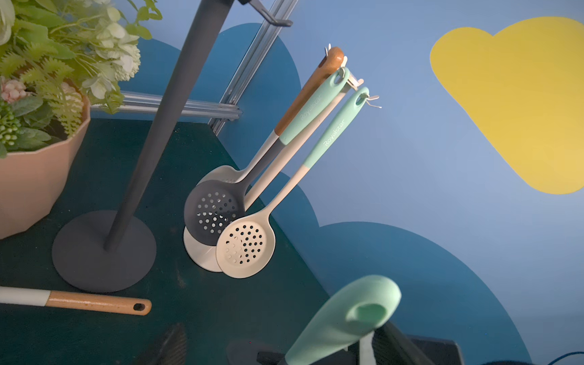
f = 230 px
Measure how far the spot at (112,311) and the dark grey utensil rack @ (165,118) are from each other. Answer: 10.6 inches
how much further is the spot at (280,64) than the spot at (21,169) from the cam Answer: 16.8 inches
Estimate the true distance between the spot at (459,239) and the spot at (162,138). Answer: 23.8 inches
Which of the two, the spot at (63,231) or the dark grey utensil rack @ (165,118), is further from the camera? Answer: The spot at (63,231)
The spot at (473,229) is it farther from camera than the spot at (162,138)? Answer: Yep
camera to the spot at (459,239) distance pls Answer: 20.4 inches
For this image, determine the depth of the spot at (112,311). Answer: 11.4 inches
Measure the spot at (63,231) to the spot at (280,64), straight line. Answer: 22.5 inches
